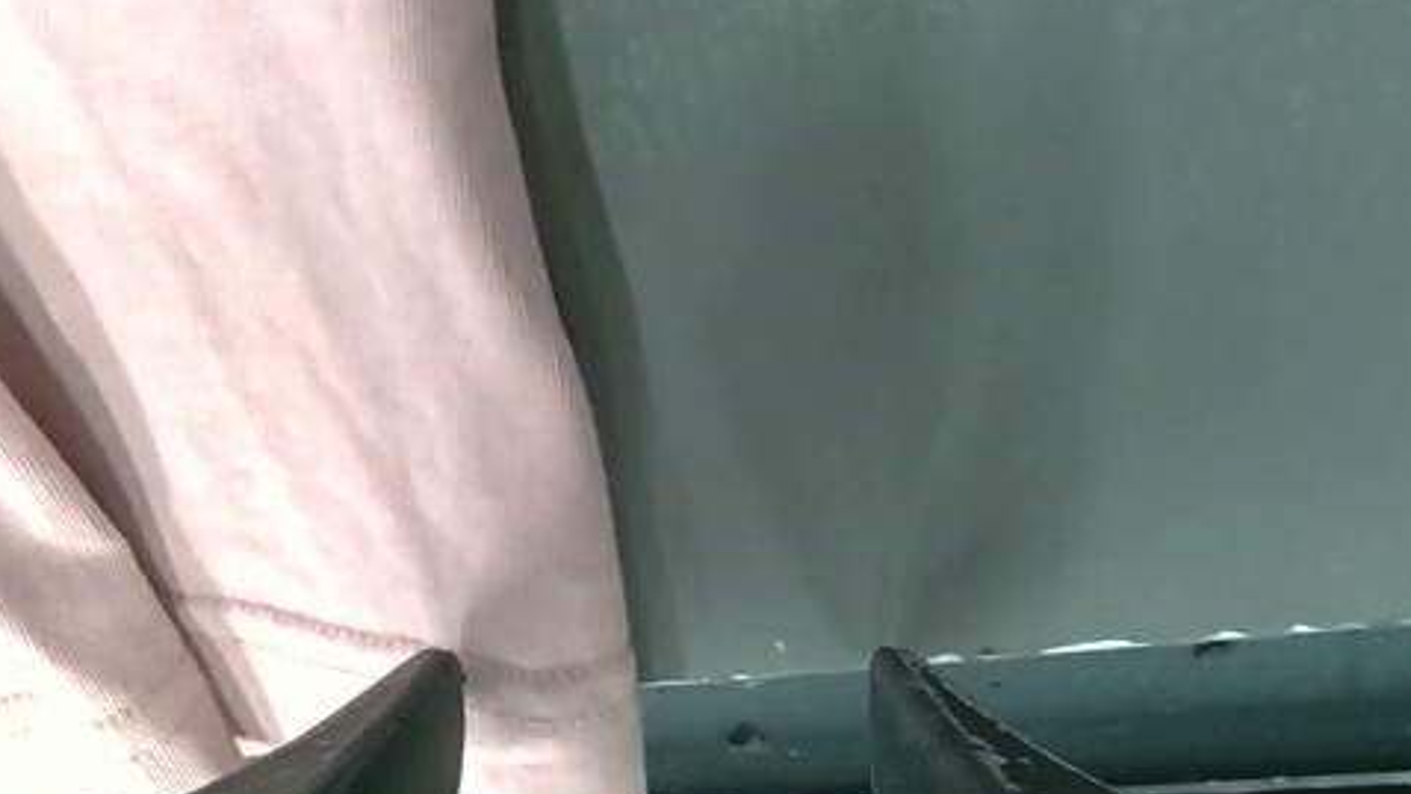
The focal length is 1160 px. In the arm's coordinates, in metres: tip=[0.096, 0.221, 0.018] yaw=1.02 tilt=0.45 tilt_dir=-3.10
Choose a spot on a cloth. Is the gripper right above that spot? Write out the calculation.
Cloth: pixel (172, 414)
Where the gripper would land: (685, 627)
Offset right in the image ≈ -0.068 m
Offset up in the image ≈ 0.026 m
Image right, in the arm's axes = (cos(yaw), sin(yaw)) = (cos(1.02), sin(1.02)) = (0.523, 0.852)
Image up, in the arm's axes = (-sin(yaw), cos(yaw)) = (-0.852, 0.523)
Move = offset right * image right + offset up * image up = -0.068 * (0.523, 0.852) + 0.026 * (-0.852, 0.523) = (-0.058, -0.044) m
Target = tip + move = (0.096, 0.221) + (-0.058, -0.044) = (0.038, 0.177) m
Distance to move = sqrt((-0.058)^2 + (-0.044)^2) = 0.073 m
Lined up (within 0.02 m)? 0.073 >= 0.02, so no
